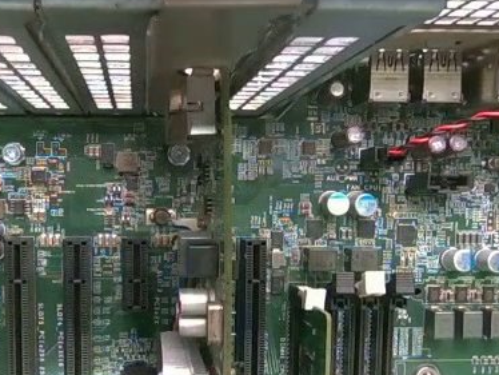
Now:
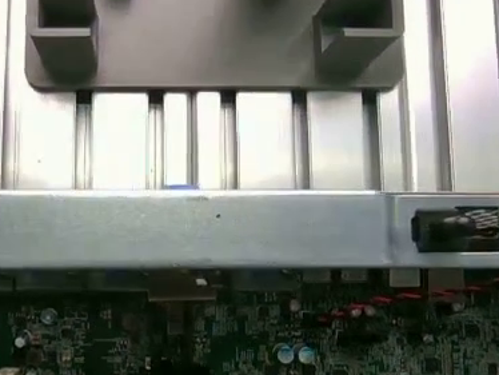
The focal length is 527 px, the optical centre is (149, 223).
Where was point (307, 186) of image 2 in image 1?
out of view
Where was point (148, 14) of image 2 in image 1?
out of view
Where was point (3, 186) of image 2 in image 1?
out of view
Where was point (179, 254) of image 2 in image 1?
moved
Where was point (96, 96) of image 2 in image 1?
out of view
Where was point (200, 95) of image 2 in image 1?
out of view
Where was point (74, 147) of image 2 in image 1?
out of view
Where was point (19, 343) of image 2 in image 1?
out of view
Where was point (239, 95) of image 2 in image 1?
out of view
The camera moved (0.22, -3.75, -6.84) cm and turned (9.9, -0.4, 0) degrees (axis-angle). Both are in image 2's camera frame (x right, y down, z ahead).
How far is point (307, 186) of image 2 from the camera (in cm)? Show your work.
In image 1: out of view, so can't triangulate
Depth by eye ≈ 28.7 cm
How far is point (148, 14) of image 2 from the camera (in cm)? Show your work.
In image 1: out of view, so can't triangulate
Depth by eye ≈ 29.2 cm
